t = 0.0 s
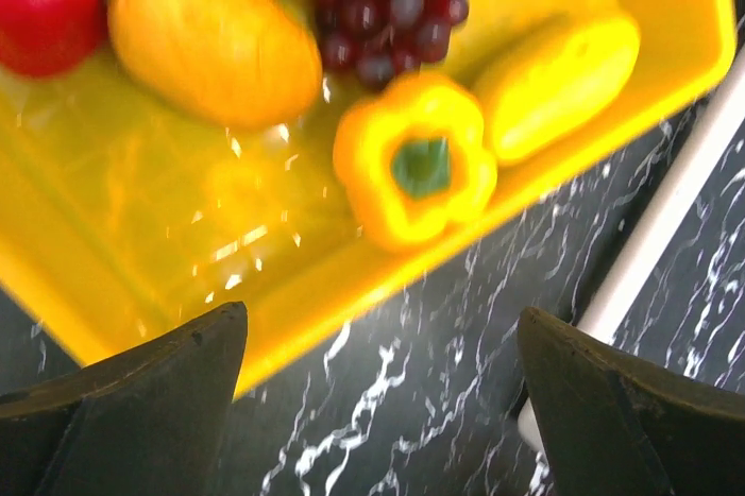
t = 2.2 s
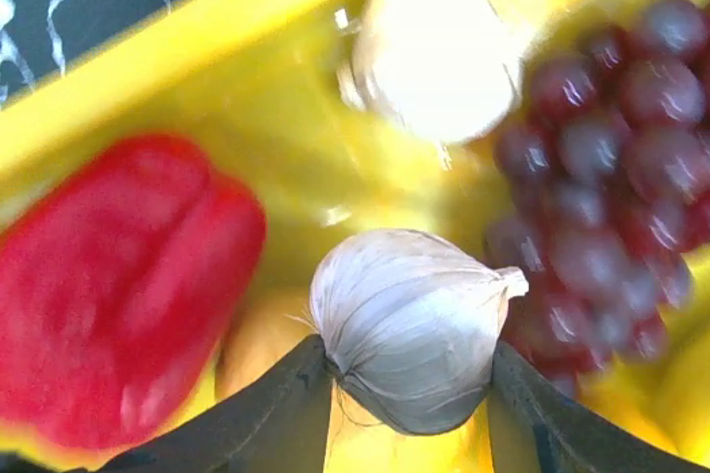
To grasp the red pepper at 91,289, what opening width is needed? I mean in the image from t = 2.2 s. 8.1 cm.
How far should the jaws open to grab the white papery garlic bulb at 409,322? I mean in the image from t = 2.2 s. 4.4 cm.
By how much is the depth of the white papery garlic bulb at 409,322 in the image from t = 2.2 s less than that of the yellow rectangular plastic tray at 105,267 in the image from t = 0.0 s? 11.2 cm.
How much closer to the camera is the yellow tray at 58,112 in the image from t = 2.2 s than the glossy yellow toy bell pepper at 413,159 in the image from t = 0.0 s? 6.4 cm.
